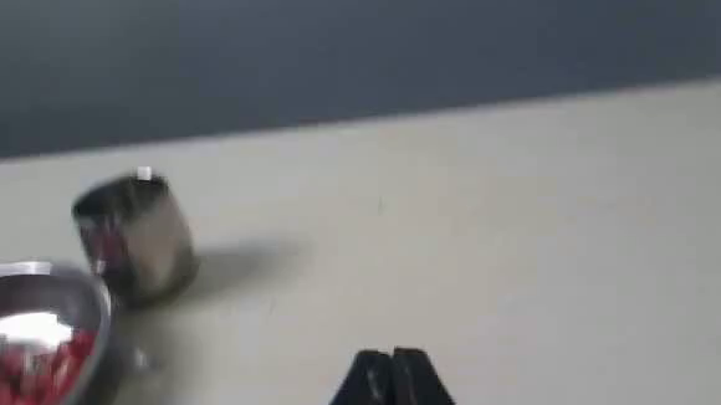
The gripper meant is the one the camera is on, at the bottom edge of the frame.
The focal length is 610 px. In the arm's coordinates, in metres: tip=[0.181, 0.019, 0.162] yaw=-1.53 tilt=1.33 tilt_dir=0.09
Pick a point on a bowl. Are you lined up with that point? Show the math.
Bowl: pixel (68, 398)
Going straight down, the gripper lands: below the picture
Error right in the picture ≈ -0.204 m
Error up in the picture ≈ 0.148 m
Picture right, in the arm's axes = (cos(yaw), sin(yaw)) = (cos(-1.53), sin(-1.53)) = (0.041, -0.999)
Picture up, in the arm's axes = (-sin(yaw), cos(yaw)) = (0.999, 0.041)
Move = error right * picture right + error up * picture up = -0.204 * (0.041, -0.999) + 0.148 * (0.999, 0.041) = (0.139, 0.210) m
New position = tip + move = (0.181, 0.019) + (0.139, 0.210) = (0.320, 0.229) m
Length of the move = sqrt(0.139^2 + 0.210^2) = 0.252 m
Lined up (within 0.02 m)? 0.252 >= 0.02, so no
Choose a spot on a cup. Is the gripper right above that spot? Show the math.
Cup: pixel (134, 237)
Going straight down, the gripper lands: below the picture
Error right in the picture ≈ -0.204 m
Error up in the picture ≈ 0.276 m
Picture right, in the arm's axes = (cos(yaw), sin(yaw)) = (cos(-1.53), sin(-1.53)) = (0.041, -0.999)
Picture up, in the arm's axes = (-sin(yaw), cos(yaw)) = (0.999, 0.041)
Move = error right * picture right + error up * picture up = -0.204 * (0.041, -0.999) + 0.276 * (0.999, 0.041) = (0.267, 0.215) m
New position = tip + move = (0.181, 0.019) + (0.267, 0.215) = (0.448, 0.234) m
Length of the move = sqrt(0.267^2 + 0.215^2) = 0.343 m
Lined up (within 0.02 m)? 0.343 >= 0.02, so no
